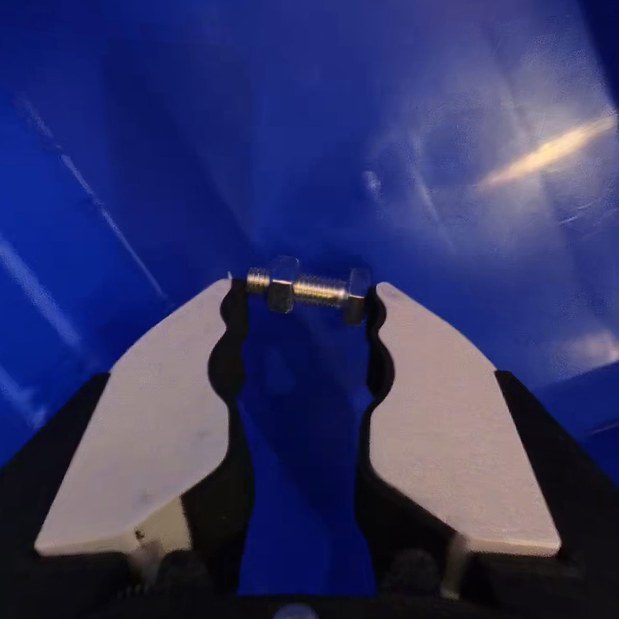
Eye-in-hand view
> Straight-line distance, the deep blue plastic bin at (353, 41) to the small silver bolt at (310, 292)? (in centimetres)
~8.1 centimetres
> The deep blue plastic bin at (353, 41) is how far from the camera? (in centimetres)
Roughly 14.5 centimetres.
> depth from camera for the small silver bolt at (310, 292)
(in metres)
0.135 metres, roughly.
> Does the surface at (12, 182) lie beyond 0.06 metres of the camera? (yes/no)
yes
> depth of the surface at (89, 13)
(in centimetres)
Depth: 15.0 centimetres.
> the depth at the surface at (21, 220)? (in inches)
The depth is 5.5 inches.
